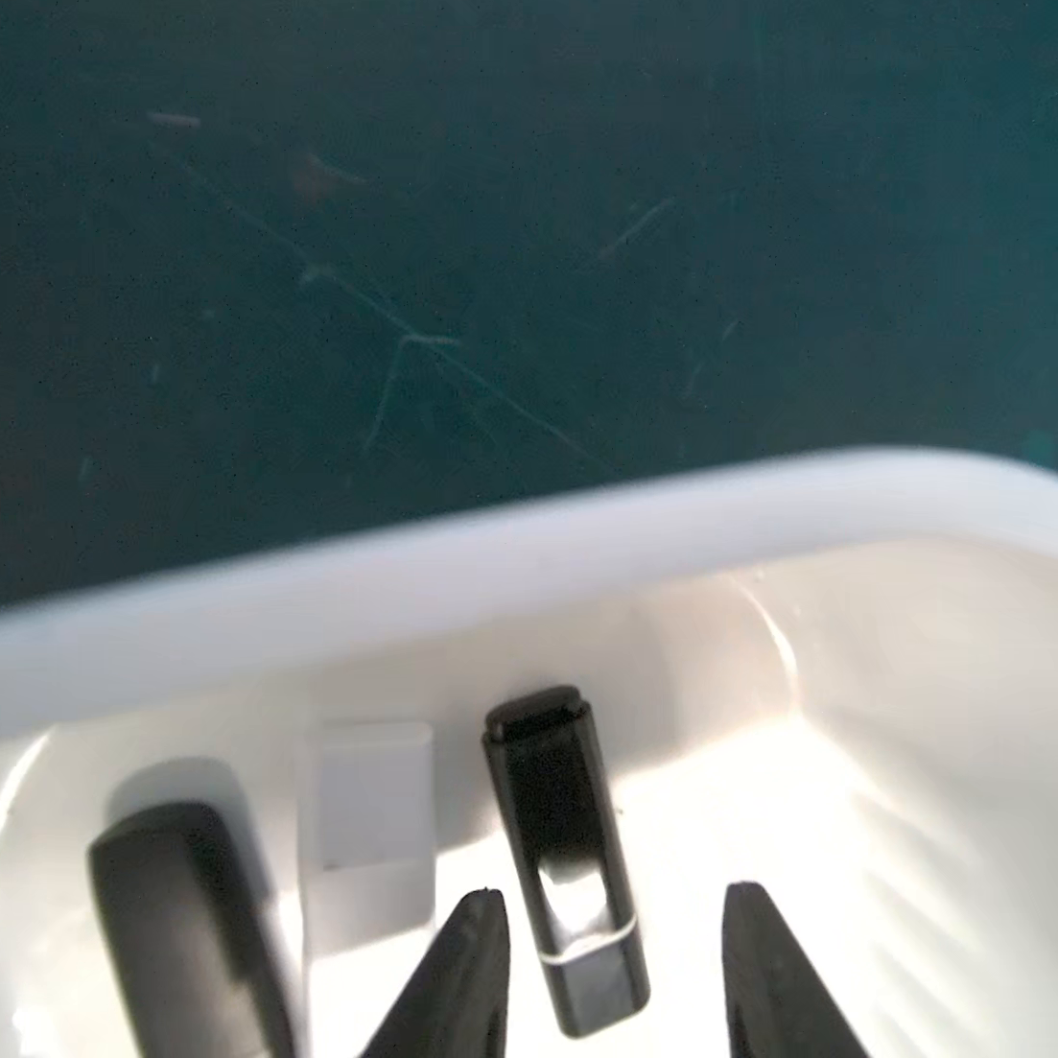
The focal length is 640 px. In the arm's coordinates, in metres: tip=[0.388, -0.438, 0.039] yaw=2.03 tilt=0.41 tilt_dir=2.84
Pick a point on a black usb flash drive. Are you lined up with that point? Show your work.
Black usb flash drive: pixel (561, 834)
Where the gripper would land: (603, 824)
Gap right in the image: about -0.007 m
Gap up in the image: about -0.001 m
Image right, in the arm's axes = (cos(yaw), sin(yaw)) = (cos(2.03), sin(2.03)) = (-0.443, 0.896)
Image up, in the arm's axes = (-sin(yaw), cos(yaw)) = (-0.896, -0.443)
Move = gap right * image right + gap up * image up = -0.007 * (-0.443, 0.896) + (-0.001) * (-0.896, -0.443) = (0.004, -0.006) m
New position = tip + move = (0.388, -0.438) + (0.004, -0.006) = (0.392, -0.444) m
Length of the move = sqrt(0.004^2 + (-0.006)^2) = 0.007 m
Lined up (within 0.02 m)? 0.007 < 0.02, so yes
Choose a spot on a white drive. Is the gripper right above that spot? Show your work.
White drive: pixel (372, 805)
Where the gripper would land: (603, 824)
Gap right in the image: about -0.035 m
Gap up in the image: about 0.008 m
Image right, in the arm's axes = (cos(yaw), sin(yaw)) = (cos(2.03), sin(2.03)) = (-0.443, 0.896)
Image up, in the arm's axes = (-sin(yaw), cos(yaw)) = (-0.896, -0.443)
Move = gap right * image right + gap up * image up = -0.035 * (-0.443, 0.896) + 0.008 * (-0.896, -0.443) = (0.008, -0.035) m
New position = tip + move = (0.388, -0.438) + (0.008, -0.035) = (0.396, -0.473) m
Length of the move = sqrt(0.008^2 + (-0.035)^2) = 0.036 m
Lined up (within 0.02 m)? 0.036 >= 0.02, so no
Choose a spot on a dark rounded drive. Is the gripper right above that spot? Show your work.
Dark rounded drive: pixel (167, 893)
Where the gripper would land: (603, 824)
Gap right in the image: about -0.063 m
Gap up in the image: about 0.002 m
Image right, in the arm's axes = (cos(yaw), sin(yaw)) = (cos(2.03), sin(2.03)) = (-0.443, 0.896)
Image up, in the arm's axes = (-sin(yaw), cos(yaw)) = (-0.896, -0.443)
Move = gap right * image right + gap up * image up = -0.063 * (-0.443, 0.896) + 0.002 * (-0.896, -0.443) = (0.026, -0.057) m
New position = tip + move = (0.388, -0.438) + (0.026, -0.057) = (0.414, -0.495) m
Length of the move = sqrt(0.026^2 + (-0.057)^2) = 0.063 m
Lined up (within 0.02 m)? 0.063 >= 0.02, so no
